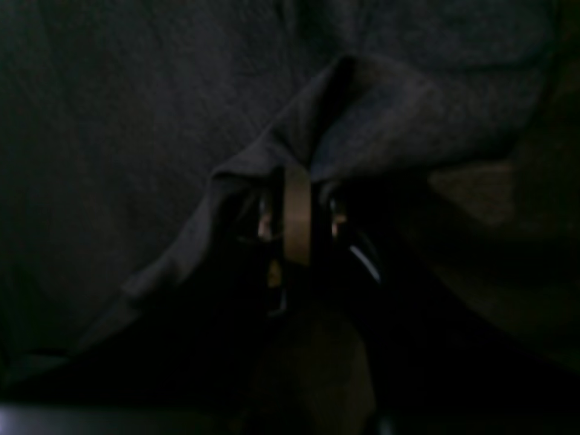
What's the length of the vector from the point at [488, 284] to the point at [20, 238] in inches? Just the number.
Answer:
14.1
Please determine whether the point at [66, 320] is closer to the camera than the point at [488, 284].
Answer:
no
Report the point-to-point distance between the point at [66, 320] and the point at [138, 112]. Give it in inches. Just the number.
Answer:
9.1
What's the z-distance of the point at [499, 199] from the camera in inches? Just the number.
Answer:
4.5
